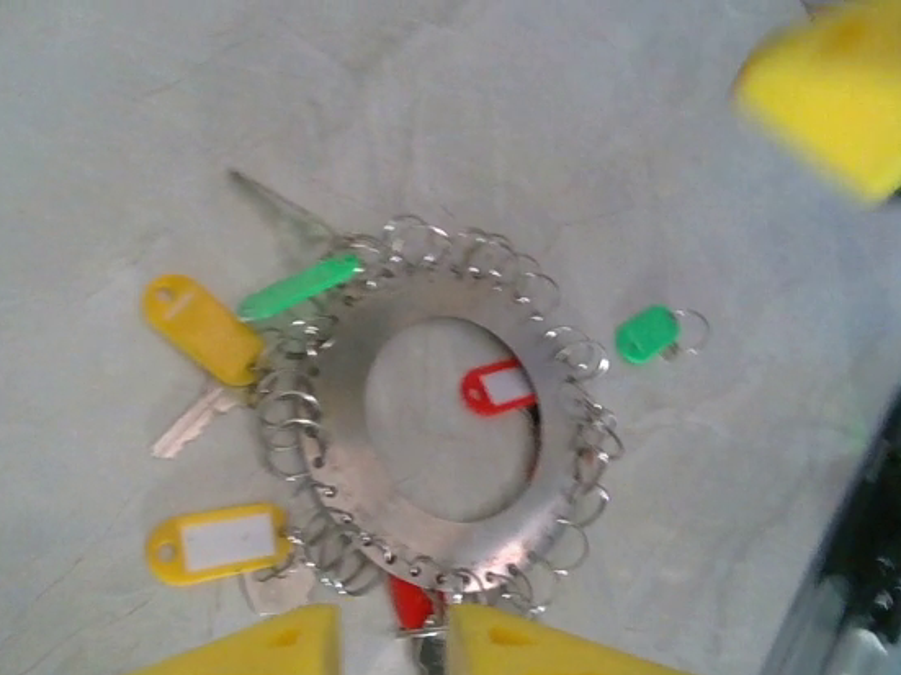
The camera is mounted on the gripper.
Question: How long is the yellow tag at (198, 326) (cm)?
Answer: 4.4 cm

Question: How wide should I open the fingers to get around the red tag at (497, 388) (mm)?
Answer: 22 mm

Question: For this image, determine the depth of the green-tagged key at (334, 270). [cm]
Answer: 24.1 cm

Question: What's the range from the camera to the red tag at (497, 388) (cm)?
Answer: 28.6 cm

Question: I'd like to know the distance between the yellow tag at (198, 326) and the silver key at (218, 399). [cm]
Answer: 2.6 cm

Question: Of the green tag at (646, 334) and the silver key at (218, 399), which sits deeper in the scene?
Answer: the green tag

